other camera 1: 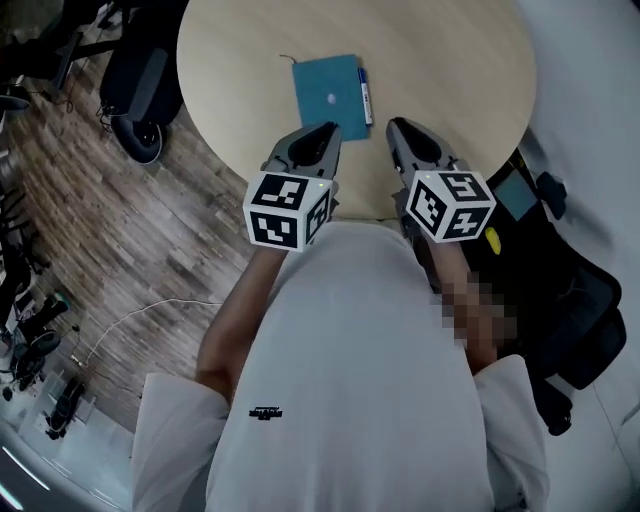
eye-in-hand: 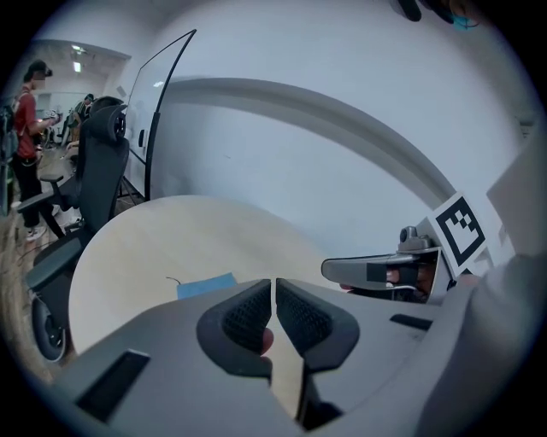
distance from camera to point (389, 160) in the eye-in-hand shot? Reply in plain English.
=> About 63.2 cm.
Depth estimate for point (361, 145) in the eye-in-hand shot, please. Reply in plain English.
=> It's 66.1 cm away.
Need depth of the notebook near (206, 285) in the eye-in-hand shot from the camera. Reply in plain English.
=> Approximately 29.5 cm.
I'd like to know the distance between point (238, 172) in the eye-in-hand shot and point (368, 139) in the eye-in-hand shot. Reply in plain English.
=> About 92.2 cm apart.
